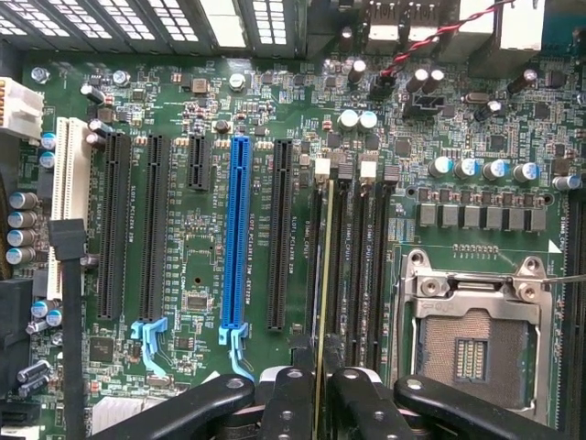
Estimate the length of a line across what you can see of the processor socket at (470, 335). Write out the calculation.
True size ≈ 7.3 cm
Edges: (399, 332), (550, 340)
Apparent size = sqrt((550 - 399)^2 + (340 - 332)^2) = 151 px
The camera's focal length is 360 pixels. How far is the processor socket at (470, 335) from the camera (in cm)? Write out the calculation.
Distance = focal length * true size / apparent size = 360 * 7.3 / 151 = 17.4 cm
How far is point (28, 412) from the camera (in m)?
0.177
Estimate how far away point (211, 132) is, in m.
0.179
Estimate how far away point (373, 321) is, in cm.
17.4
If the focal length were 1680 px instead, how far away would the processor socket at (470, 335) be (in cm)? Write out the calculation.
Distance = focal length * true size / apparent size = 1680 * 7.3 / 151 = 81.2 cm
